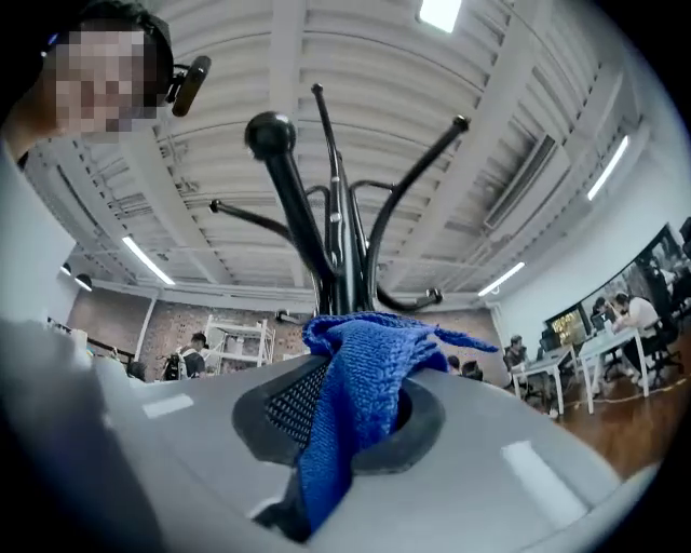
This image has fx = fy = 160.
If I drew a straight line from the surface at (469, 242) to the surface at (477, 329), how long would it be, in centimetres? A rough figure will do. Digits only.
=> 261
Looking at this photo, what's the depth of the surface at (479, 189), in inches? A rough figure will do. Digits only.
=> 65
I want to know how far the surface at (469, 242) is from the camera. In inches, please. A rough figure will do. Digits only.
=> 99
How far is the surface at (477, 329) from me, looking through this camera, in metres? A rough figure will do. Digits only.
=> 3.49
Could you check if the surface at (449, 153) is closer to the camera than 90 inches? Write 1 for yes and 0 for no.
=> 1
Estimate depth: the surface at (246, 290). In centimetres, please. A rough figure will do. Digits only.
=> 278
